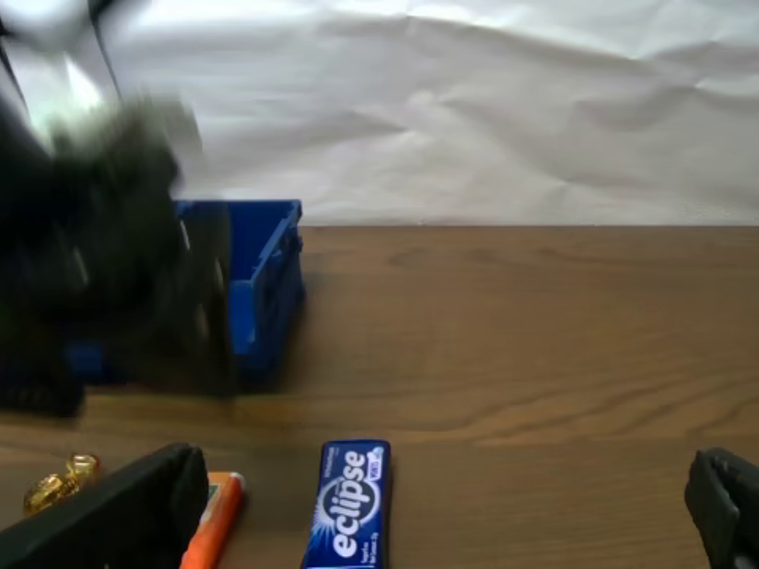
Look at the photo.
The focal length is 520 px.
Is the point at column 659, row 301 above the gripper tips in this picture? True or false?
True.

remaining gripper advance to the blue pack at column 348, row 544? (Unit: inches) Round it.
3 inches.

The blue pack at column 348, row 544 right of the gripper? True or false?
False.

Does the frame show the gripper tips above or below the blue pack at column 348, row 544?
Above.

